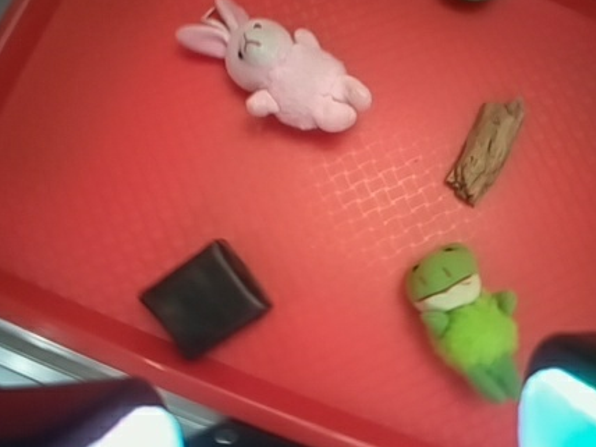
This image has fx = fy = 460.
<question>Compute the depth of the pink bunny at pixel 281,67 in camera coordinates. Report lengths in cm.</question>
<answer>25.4 cm</answer>
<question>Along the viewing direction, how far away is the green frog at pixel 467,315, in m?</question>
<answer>0.238 m</answer>
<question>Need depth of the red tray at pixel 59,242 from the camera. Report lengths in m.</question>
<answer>0.249 m</answer>
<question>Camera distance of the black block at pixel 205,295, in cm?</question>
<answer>23.4 cm</answer>
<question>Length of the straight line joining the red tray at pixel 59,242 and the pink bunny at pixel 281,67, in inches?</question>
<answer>6.2 in</answer>
